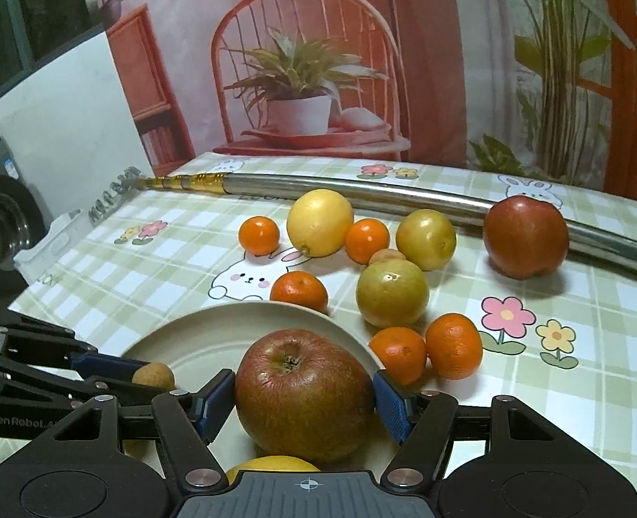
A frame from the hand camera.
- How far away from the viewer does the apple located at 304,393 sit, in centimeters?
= 11
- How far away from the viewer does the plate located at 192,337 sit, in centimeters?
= 23
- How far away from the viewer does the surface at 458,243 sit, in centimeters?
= 29
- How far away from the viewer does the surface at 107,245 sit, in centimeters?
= 42
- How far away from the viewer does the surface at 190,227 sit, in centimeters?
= 40
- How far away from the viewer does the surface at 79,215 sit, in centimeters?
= 108
